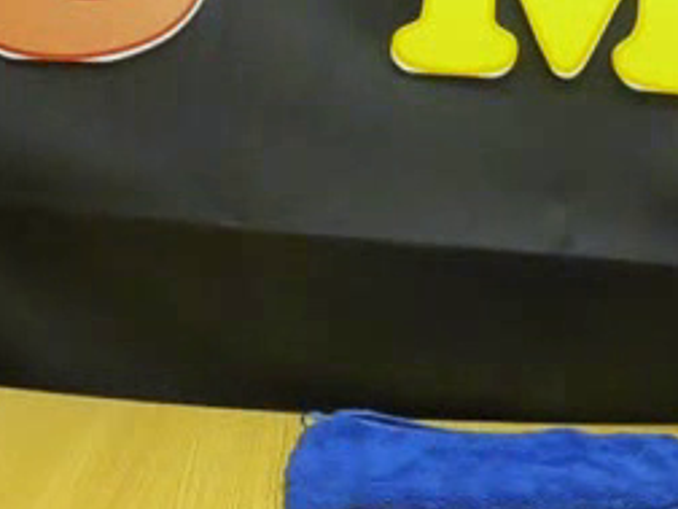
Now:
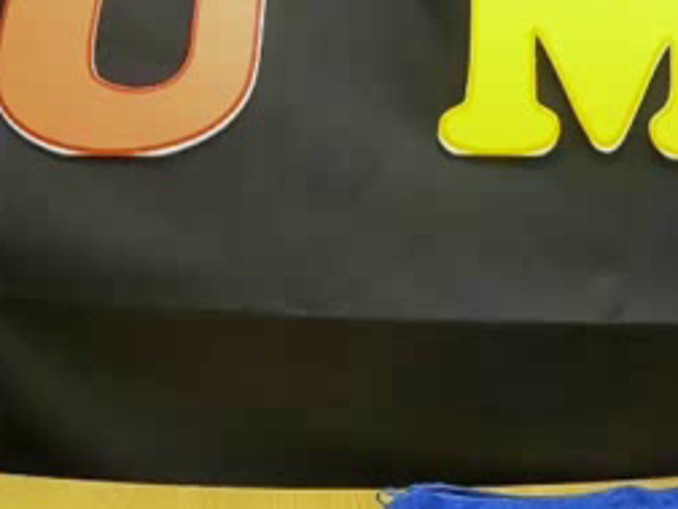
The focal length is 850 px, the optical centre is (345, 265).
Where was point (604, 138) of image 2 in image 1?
[563, 64]
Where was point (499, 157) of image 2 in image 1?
[452, 77]
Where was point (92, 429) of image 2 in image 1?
[25, 337]
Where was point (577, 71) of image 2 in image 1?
out of view
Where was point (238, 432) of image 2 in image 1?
[167, 347]
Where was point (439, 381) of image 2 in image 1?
[374, 305]
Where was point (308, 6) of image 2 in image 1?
out of view
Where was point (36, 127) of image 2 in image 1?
out of view
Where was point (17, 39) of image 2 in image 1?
out of view
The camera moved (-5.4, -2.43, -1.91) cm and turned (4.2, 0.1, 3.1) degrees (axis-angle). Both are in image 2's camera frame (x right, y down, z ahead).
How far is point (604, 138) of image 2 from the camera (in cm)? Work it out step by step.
Match in image 1: (563, 64)
Lens distortion: too large to triangulate
Depth by eye: about 70.8 cm
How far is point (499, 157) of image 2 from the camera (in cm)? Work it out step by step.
Match in image 1: (452, 77)
Lens distortion: too large to triangulate
Depth by eye: about 71.4 cm
